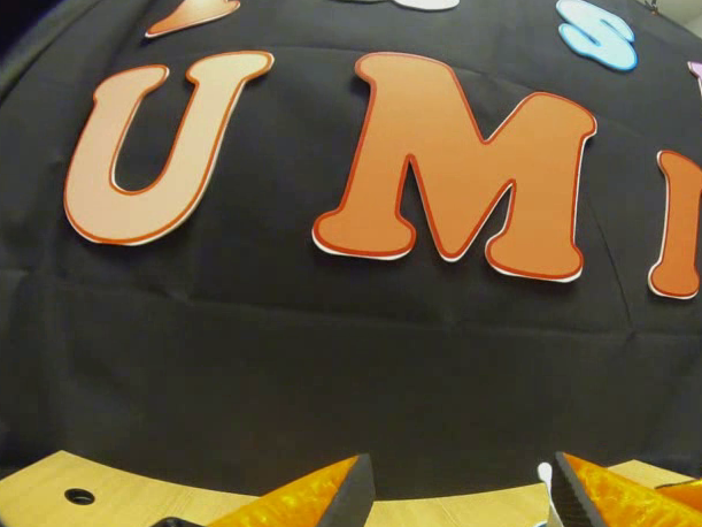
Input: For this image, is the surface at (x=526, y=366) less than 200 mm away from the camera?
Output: no
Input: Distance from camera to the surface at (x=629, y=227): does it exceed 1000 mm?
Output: no
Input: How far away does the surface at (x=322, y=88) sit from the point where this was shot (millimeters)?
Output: The camera is 430 mm from the surface at (x=322, y=88).
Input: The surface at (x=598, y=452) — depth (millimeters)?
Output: About 468 mm from the camera.
